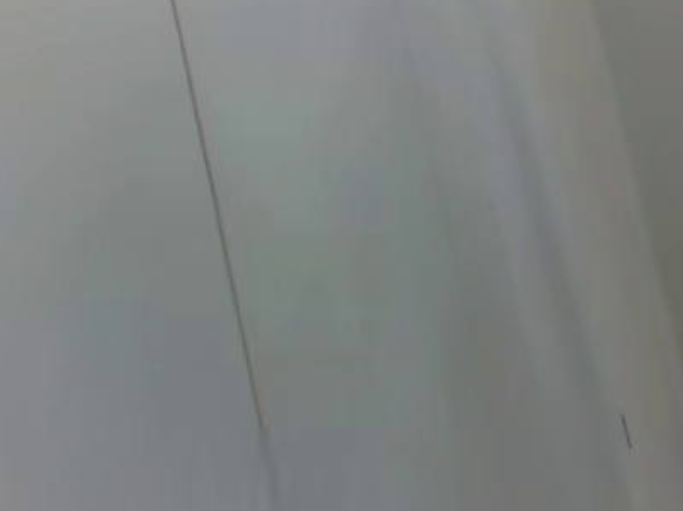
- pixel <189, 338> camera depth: 63.1cm
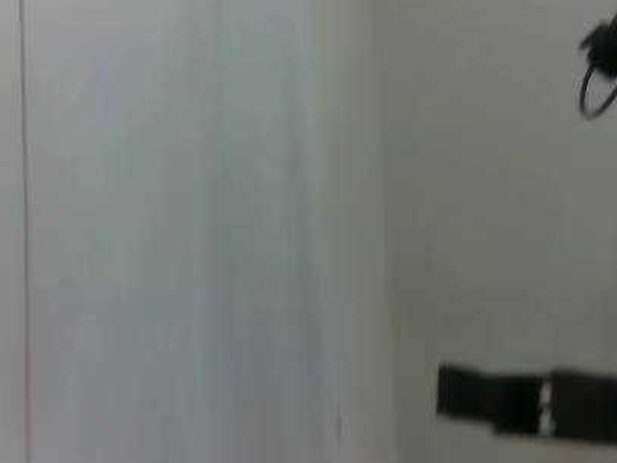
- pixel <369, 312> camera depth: 160.6cm
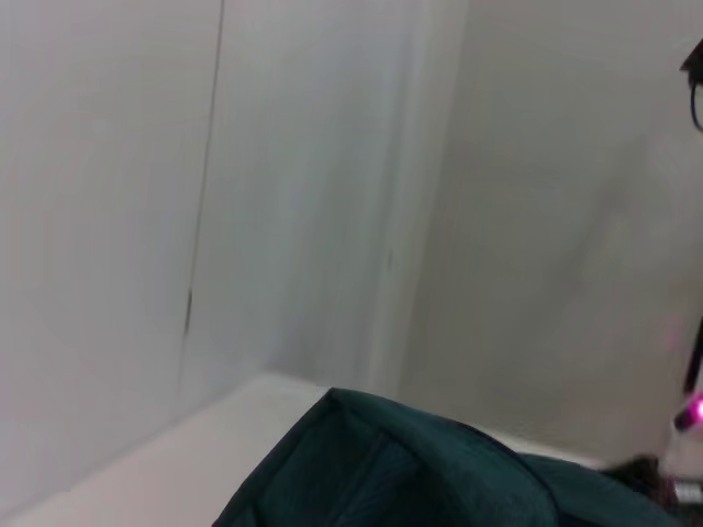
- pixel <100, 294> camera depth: 53.5cm
